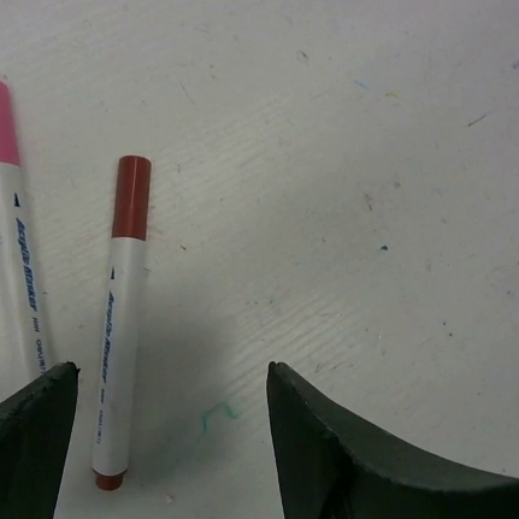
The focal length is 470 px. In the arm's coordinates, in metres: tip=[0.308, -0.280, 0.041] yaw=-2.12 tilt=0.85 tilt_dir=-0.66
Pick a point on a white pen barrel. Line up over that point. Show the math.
White pen barrel: pixel (123, 304)
Where the gripper would land: (171, 355)
Gap right in the picture ≈ -0.019 m
Gap up in the picture ≈ 0.019 m
Picture right, in the arm's axes = (cos(yaw), sin(yaw)) = (cos(-2.12), sin(-2.12)) = (-0.522, -0.853)
Picture up, in the arm's axes = (-sin(yaw), cos(yaw)) = (0.853, -0.522)
Move = gap right × picture right + gap up × picture up = -0.019 × (-0.522, -0.853) + 0.019 × (0.853, -0.522) = (0.026, 0.006) m
Goal = tip + move = (0.308, -0.280) + (0.026, 0.006) = (0.334, -0.274) m
Length of the move = √(0.026² + 0.006²) = 0.027 m
Lined up before moving (within 0.02 m)? 0.027 ≥ 0.02, so no
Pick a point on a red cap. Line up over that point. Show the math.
Red cap: pixel (131, 201)
Where the gripper would land: (171, 355)
Gap right in the picture ≈ -0.016 m
Gap up in the picture ≈ 0.057 m
Picture right, in the arm's axes = (cos(yaw), sin(yaw)) = (cos(-2.12), sin(-2.12)) = (-0.522, -0.853)
Picture up, in the arm's axes = (-sin(yaw), cos(yaw)) = (0.853, -0.522)
Move = gap right × picture right + gap up × picture up = -0.016 × (-0.522, -0.853) + 0.057 × (0.853, -0.522) = (0.057, -0.016) m
Goal = tip + move = (0.308, -0.280) + (0.057, -0.016) = (0.365, -0.296) m
Length of the move = √(0.057² + (-0.016)²) = 0.059 m
Lined up before moving (within 0.02 m)? 0.059 ≥ 0.02, so no
